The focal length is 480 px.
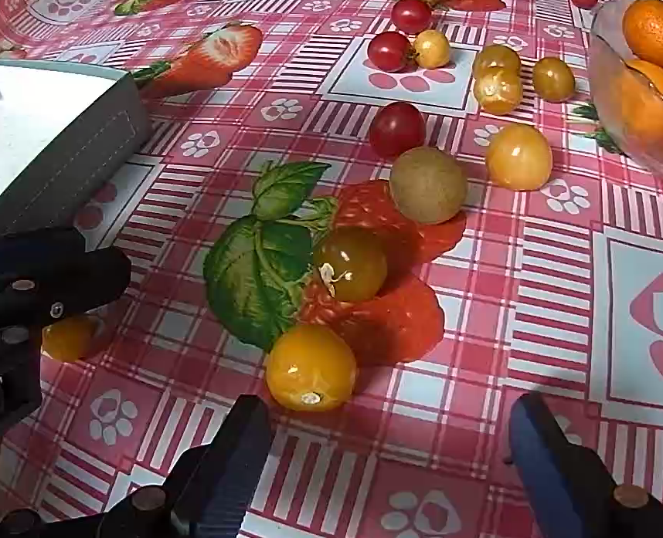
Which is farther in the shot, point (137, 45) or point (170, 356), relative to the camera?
point (137, 45)

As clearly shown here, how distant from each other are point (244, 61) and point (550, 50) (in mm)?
173

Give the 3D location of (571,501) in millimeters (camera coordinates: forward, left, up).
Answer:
(67, -40, -40)

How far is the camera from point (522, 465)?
0.096 metres

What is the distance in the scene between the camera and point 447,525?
0.105 meters

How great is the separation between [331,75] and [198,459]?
198 millimetres

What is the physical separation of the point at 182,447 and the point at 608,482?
110 mm

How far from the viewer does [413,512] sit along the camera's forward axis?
0.109 metres

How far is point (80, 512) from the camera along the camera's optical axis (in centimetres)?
11.7

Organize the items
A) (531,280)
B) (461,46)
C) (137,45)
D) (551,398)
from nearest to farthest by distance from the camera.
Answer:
(551,398), (531,280), (461,46), (137,45)

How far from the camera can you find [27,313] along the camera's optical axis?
0.103 m

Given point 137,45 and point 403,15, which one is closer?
point 403,15

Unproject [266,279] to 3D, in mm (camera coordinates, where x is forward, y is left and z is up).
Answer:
(157, 22, -4)

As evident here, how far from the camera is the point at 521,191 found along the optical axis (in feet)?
0.532

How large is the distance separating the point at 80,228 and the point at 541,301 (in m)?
0.185

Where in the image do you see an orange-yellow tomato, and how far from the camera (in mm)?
[310, 365], 116 mm

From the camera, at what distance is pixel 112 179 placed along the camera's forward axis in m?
0.204

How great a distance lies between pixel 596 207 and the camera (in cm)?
15.7
